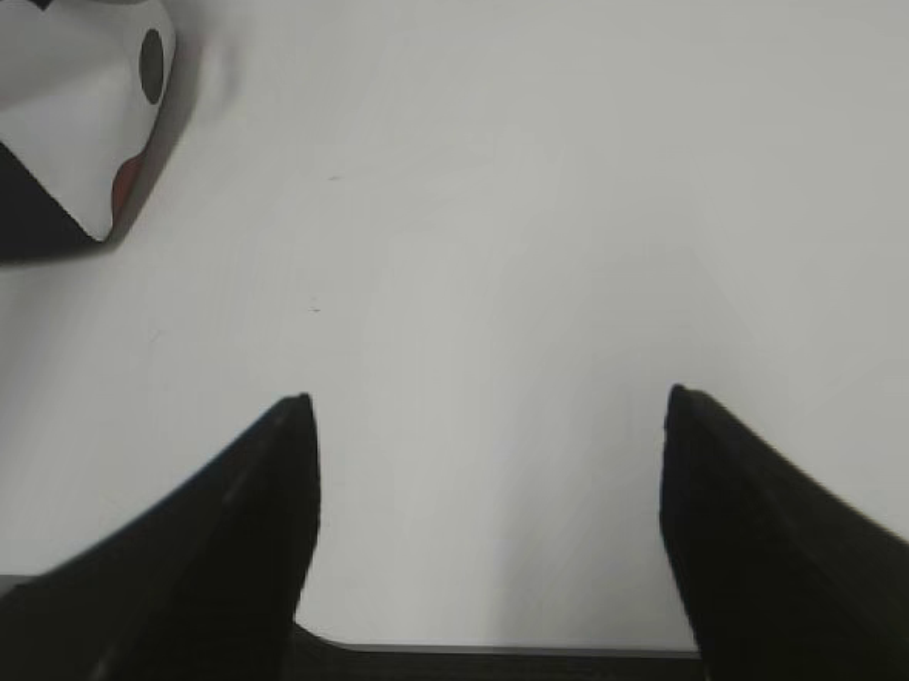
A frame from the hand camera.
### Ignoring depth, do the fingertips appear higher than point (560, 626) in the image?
Yes.

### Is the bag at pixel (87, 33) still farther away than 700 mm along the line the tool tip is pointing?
No

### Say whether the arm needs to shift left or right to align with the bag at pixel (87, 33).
To line up with the bag at pixel (87, 33), the gripper must shift left.

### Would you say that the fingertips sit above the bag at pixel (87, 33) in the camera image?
No.

